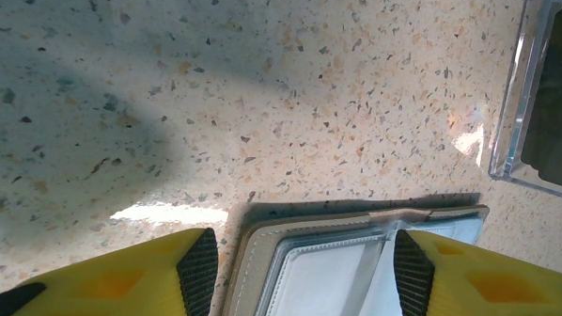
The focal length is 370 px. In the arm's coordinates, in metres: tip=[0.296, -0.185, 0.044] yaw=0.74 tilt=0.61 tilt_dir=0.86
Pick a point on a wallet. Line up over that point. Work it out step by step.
Wallet: at (348, 264)
Spot straight below the gripper: (246, 184)
Offset right in the picture: about 0.036 m
Offset up in the picture: about -0.045 m
Picture right, in the arm's axes = (cos(yaw), sin(yaw)) = (cos(0.74), sin(0.74)) = (0.738, 0.674)
Picture up, in the arm's axes = (-sin(yaw), cos(yaw)) = (-0.674, 0.738)
Move = offset right * picture right + offset up * picture up = 0.036 * (0.738, 0.674) + (-0.045) * (-0.674, 0.738) = (0.057, -0.009) m
Target = tip + move = (0.296, -0.185) + (0.057, -0.009) = (0.353, -0.194) m
Length of the move = sqrt(0.057^2 + (-0.009)^2) = 0.058 m
Already lined up (within 0.02 m)? 0.058 >= 0.02, so no
